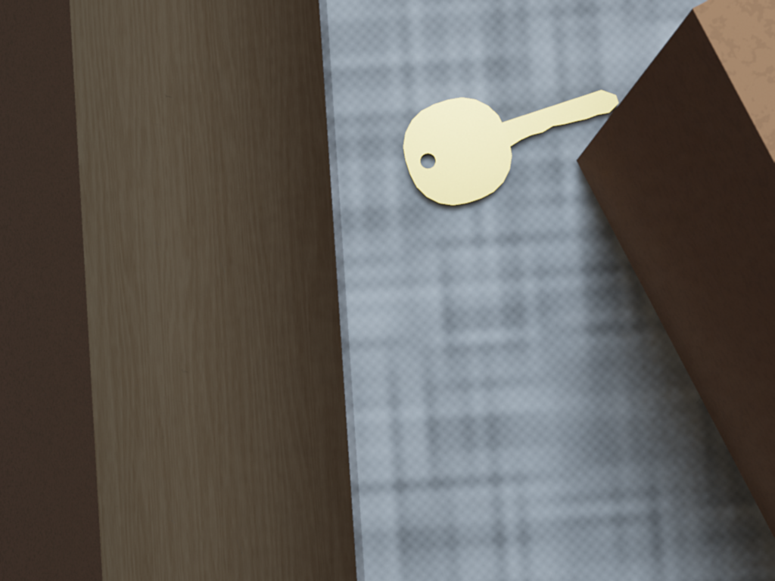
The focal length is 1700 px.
Quick one: depth of the key @ [480, 144]?
Answer: about 42.3 cm
I need to know: is the spot at pixel [491, 181] over 92 cm from the camera?
Answer: nope
Find the depth of the spot at pixel [770, 464].
Answer: about 37.7 cm
Camera-to-spot at pixel [533, 541] range?
Answer: about 42.0 cm
How far back from the lens is the spot at pixel [624, 215]?
Answer: about 39.8 cm
